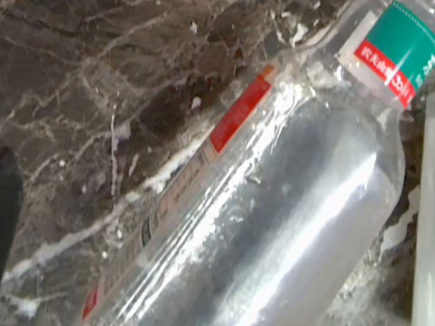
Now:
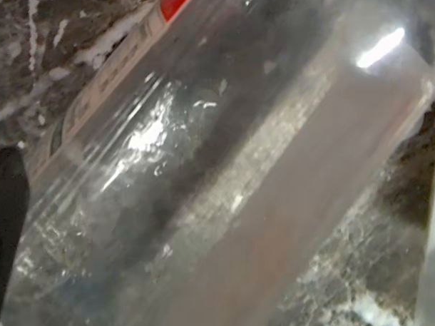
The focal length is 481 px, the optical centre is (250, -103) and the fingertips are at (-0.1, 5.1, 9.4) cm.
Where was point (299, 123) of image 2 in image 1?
[306, 232]
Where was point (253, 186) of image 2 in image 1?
[274, 285]
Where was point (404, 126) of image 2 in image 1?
[379, 231]
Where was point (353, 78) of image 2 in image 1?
[342, 196]
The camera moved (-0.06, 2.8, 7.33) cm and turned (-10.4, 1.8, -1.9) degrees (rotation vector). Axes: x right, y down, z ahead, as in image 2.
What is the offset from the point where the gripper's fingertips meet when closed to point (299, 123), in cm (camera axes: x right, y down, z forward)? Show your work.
Same point in image 1: (306, 232)
Lens distortion: small
Without the rotation = (306, 232) rotated by (10.4, -1.8, 1.9) degrees = (277, 116)
Shift in x = 277 − 299 = -22 px
Pixels from centre = 277 − 250 = 27 px
Depth = (focal length × move right − pixels from centre × move ahead) / shift = (481 × (-0.06) − 27 × 7.33) / (-22) = (-28.86 − 197.91) / (-22) = -226.77 / (-22) = 10.3 cm
Right of the camera ≈ 1.1 cm
Down from the camera ≈ 4.5 cm
Offset = (right, down, depth) − fingertips = (1.1, 4.5, 10.3) − (-0.1, 5.1, 9.4) = (1.2, -0.6, 0.9) cm
If I closed now, would that point be between the fingertips? maybe
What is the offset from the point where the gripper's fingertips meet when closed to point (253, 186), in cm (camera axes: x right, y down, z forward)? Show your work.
Same point in image 1: (274, 285)
Lens distortion: small, but non-square pixels can throw off triangulation
Estimated depth ≈ 10.1 cm
Right of the camera ≈ 0.1 cm
Down from the camera ≈ 5.7 cm
Offset = (right, down, depth) − fingertips = (0.1, 5.7, 10.1) − (-0.1, 5.1, 9.4) = (0.2, 0.6, 0.7) cm
If I closed now, would that point be between the fingertips? yes
